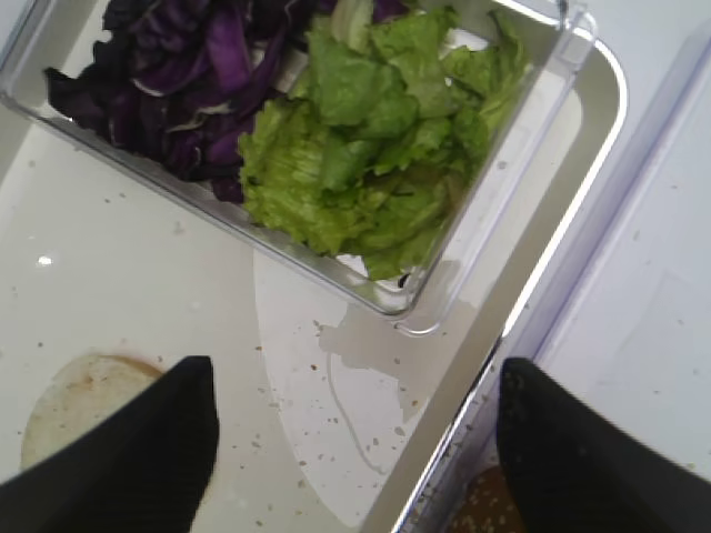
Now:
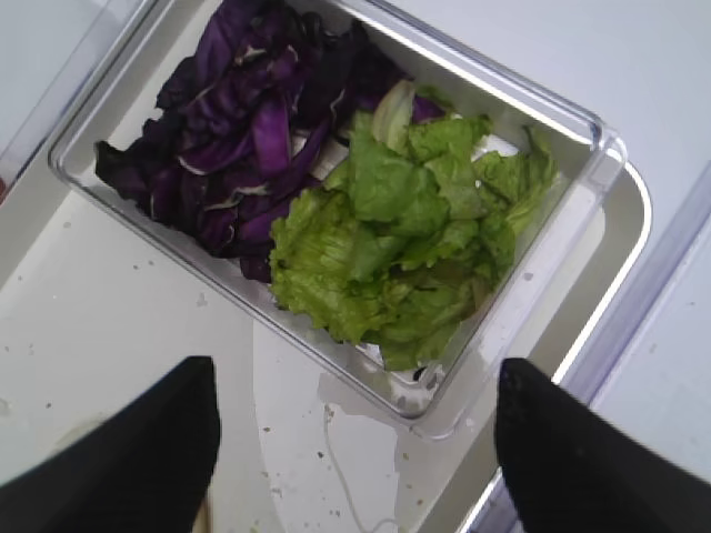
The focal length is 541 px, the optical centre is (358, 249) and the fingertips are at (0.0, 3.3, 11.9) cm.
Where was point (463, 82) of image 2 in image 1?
out of view
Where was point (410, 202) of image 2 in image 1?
[377, 102]
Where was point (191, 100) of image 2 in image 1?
[139, 18]
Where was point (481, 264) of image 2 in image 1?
[455, 160]
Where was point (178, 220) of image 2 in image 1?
[141, 146]
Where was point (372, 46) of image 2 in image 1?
out of view
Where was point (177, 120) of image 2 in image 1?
[125, 39]
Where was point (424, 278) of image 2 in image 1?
[400, 183]
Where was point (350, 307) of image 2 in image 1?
[327, 218]
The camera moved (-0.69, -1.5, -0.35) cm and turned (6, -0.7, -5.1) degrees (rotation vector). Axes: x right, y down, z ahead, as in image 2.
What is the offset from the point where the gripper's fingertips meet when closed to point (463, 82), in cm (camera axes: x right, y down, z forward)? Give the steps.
In image 1: out of view, so can't triangulate
Depth by eye ≈ 23.9 cm
Right of the camera = (x - centre x) · depth / focal length = (463 - 358) · 23.9 / 541 = 4.6 cm
Down from the camera = (y - centre y) · depth / focal length = (82 - 249) · 23.9 / 541 = -7.4 cm
Offset = (right, down, depth) - fingertips = (4.6, -7.4, 23.9) - (0.0, 3.3, 11.9) = (4.6, -10.7, 12.0) cm
Between the fingers? no
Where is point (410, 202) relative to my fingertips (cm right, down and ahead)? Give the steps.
In image 1: (377, 102)
Lens distortion: small
Without the rotation = (377, 102) rotated by (-6, 0.7, 5.1) degrees = (393, 164)
Disparity in y = 164 - 202 = -38 px
Pixels from centre = 164 - 249 = -85 px
Depth = (focal length · move down - pixels from centre · move ahead) / disparity = (541 · (-1.5) - (-85) · (-0.35)) / (-38) = (-811.5 - 29.75) / (-38) = -841.25 / (-38) = 22.1 cm
Right of the camera = (x - centre x) · depth / focal length = (410 - 358) · 22.1 / 541 = 2.1 cm
Down from the camera = (y - centre y) · depth / focal length = (202 - 249) · 22.1 / 541 = -1.9 cm
Offset = (right, down, depth) - fingertips = (2.1, -1.9, 22.1) - (0.0, 3.3, 11.9) = (2.1, -5.2, 10.2) cm
Between the fingers? no
